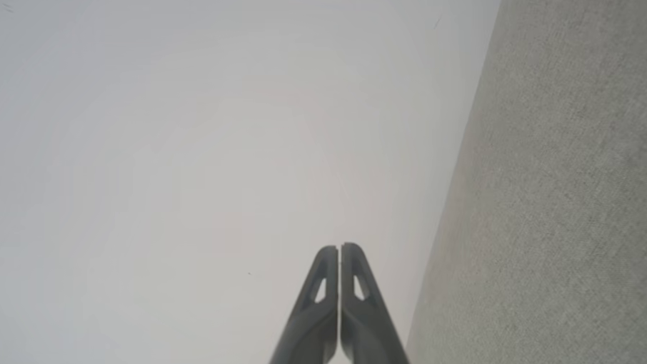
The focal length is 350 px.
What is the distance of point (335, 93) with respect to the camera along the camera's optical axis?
21.44 inches

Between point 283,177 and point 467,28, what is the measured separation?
360 mm

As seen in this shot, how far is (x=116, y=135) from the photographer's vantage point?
21.96 inches

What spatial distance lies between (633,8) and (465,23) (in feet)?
1.281

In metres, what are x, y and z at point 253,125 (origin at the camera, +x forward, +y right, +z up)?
(0.550, -0.107, 0.087)

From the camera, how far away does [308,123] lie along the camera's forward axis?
1.824ft

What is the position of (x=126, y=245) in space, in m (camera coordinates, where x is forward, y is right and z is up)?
(0.641, -0.357, -0.115)

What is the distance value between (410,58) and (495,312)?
0.390 m

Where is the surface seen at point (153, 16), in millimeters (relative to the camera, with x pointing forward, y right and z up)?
(492, -233, 226)

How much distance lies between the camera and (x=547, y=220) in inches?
8.52

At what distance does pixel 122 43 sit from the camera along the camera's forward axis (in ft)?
1.649

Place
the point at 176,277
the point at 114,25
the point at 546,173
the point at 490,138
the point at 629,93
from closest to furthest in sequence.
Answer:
the point at 629,93
the point at 546,173
the point at 490,138
the point at 114,25
the point at 176,277

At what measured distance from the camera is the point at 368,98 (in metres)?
0.550

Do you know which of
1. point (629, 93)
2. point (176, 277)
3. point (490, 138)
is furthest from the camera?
point (176, 277)

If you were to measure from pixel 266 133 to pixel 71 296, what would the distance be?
1.684ft

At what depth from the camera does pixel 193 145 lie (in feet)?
1.846

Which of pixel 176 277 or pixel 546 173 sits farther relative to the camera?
pixel 176 277

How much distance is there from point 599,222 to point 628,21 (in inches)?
3.89

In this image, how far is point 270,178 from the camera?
0.585 metres

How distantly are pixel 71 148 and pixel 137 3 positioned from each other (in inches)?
9.95

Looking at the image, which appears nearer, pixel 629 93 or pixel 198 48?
pixel 629 93

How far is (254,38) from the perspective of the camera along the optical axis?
1.665 feet

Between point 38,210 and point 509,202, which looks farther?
point 38,210
